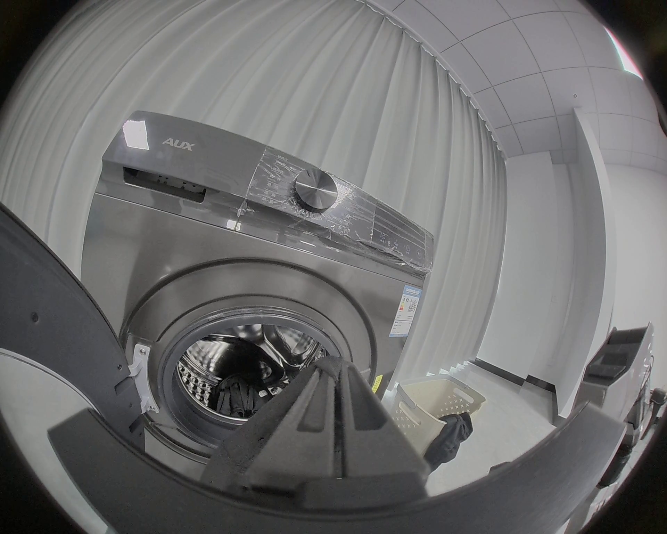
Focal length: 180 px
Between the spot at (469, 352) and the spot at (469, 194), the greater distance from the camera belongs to the spot at (469, 352).
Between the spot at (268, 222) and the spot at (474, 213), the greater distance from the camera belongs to the spot at (474, 213).
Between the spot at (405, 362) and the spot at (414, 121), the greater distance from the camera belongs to the spot at (405, 362).
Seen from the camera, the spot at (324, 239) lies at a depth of 24.9 cm.
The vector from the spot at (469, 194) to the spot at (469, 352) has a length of 167.2 cm.
